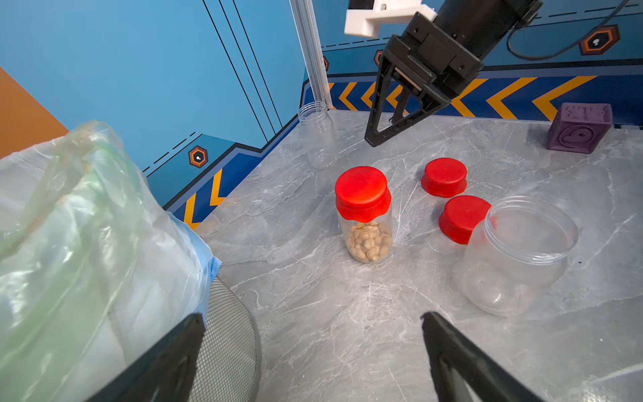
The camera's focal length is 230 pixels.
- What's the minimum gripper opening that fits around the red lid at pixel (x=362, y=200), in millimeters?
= 66
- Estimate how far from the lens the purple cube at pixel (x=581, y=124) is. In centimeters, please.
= 35.8
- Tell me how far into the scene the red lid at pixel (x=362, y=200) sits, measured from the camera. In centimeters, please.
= 26.4
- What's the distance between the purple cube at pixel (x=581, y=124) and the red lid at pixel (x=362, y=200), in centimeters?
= 39.7
